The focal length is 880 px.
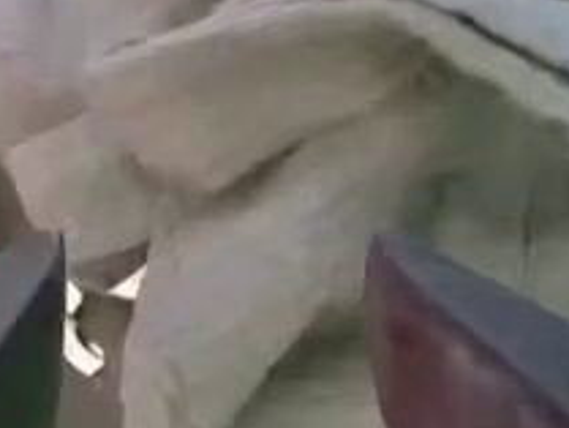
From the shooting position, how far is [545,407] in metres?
0.072

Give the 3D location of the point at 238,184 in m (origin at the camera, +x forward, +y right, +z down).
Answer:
(0.198, -0.011, -0.007)

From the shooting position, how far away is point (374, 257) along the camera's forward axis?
0.106m

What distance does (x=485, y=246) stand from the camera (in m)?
0.199

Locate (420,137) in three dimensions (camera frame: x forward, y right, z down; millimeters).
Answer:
(193, 28, -16)

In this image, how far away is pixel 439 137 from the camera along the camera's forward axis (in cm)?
19.3

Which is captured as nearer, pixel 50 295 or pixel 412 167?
pixel 50 295

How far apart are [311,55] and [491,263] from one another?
0.188 ft

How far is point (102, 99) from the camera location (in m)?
0.196

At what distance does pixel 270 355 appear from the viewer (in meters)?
0.189

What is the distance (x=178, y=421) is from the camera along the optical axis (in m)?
0.186

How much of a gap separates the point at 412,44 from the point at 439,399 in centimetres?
11.1

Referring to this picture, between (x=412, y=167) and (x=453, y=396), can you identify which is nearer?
(x=453, y=396)

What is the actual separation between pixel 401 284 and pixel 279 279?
0.091 m

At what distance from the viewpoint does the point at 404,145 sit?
193 millimetres

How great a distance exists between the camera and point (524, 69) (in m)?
0.172

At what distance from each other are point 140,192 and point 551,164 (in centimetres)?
8.9

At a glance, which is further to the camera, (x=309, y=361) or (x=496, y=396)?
(x=309, y=361)

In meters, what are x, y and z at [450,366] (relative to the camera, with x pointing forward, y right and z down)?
(0.086, 0.014, 0.014)

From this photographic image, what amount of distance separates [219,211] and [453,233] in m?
0.050

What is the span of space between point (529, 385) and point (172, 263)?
12.7 cm
